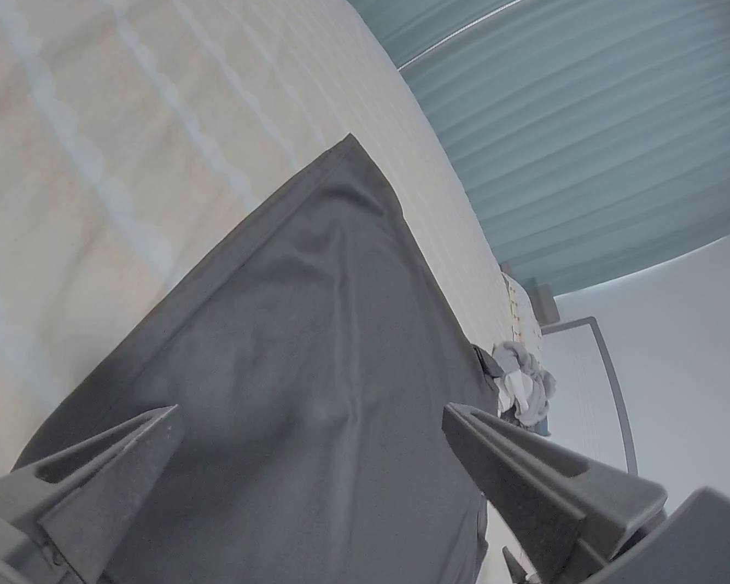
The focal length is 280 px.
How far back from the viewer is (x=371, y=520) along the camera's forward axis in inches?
7.82

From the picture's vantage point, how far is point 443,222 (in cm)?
63.3

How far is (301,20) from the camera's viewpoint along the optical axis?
1.153ft

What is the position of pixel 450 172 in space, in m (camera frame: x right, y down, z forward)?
(0.355, -0.468, 1.080)

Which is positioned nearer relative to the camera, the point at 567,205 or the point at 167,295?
the point at 167,295

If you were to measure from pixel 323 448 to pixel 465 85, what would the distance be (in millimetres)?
1656

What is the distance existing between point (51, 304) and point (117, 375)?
40 mm

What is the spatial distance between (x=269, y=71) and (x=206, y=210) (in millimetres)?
200

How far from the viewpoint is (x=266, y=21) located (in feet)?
0.831

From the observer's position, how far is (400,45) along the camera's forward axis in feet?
3.814

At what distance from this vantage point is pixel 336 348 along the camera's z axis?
208mm

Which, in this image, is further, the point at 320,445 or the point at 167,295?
the point at 320,445

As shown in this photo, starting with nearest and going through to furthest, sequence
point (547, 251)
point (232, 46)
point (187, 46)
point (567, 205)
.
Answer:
point (187, 46), point (232, 46), point (567, 205), point (547, 251)

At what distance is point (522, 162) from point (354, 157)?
1.517m

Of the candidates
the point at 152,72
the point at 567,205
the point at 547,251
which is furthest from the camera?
the point at 547,251

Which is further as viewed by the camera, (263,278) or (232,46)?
(232,46)

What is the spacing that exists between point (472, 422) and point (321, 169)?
238 mm

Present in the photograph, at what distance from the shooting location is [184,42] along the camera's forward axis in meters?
0.143

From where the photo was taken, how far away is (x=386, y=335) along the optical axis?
275 mm

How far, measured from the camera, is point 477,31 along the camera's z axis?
104.9 centimetres

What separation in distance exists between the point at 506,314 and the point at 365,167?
1092mm

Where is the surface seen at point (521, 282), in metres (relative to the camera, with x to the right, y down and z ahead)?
(1.093, -0.055, 1.904)

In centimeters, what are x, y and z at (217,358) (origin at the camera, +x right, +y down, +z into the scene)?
(-7.2, 3.5, 12.8)
